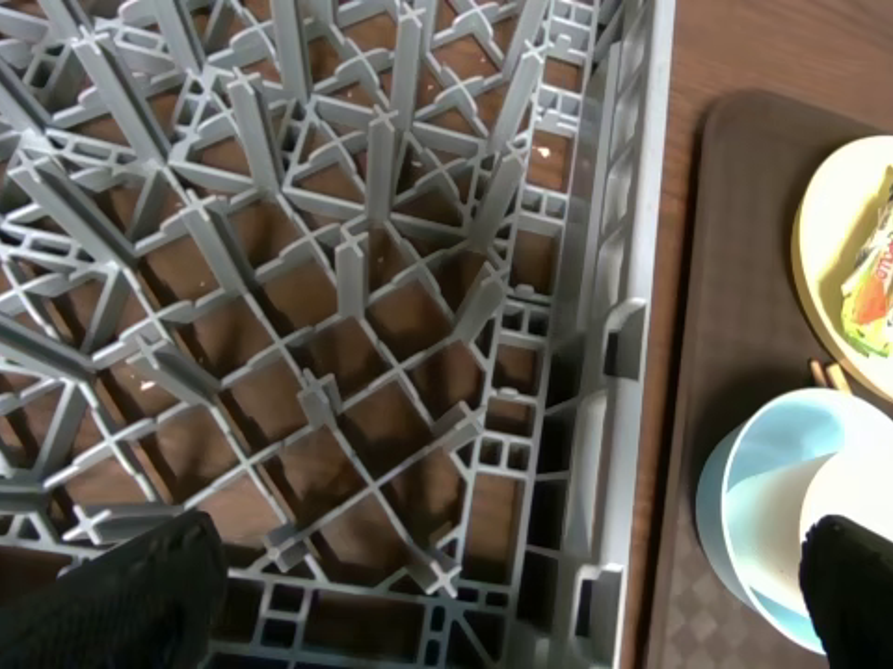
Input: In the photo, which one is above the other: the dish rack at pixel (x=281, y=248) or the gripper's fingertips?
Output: The dish rack at pixel (x=281, y=248)
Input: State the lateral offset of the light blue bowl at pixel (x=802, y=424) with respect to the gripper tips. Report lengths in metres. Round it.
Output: Right by 0.15 metres
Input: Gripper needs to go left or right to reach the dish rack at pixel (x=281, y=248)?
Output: Left
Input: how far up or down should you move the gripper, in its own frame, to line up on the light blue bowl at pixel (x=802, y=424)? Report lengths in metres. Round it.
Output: Down by 0.11 metres
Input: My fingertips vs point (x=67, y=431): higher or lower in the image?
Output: Lower
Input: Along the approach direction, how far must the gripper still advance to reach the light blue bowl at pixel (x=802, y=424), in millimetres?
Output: 187 millimetres
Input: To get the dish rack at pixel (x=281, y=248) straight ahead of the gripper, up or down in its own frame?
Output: Down
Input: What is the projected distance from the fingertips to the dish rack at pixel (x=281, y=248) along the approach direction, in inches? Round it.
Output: 9 inches
